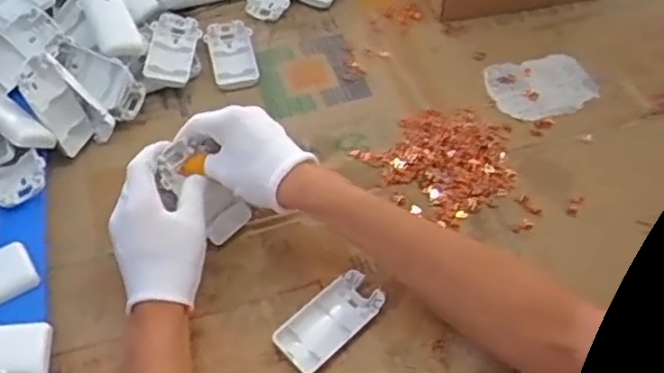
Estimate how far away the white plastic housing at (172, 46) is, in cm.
71.6
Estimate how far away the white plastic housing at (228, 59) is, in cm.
73.6
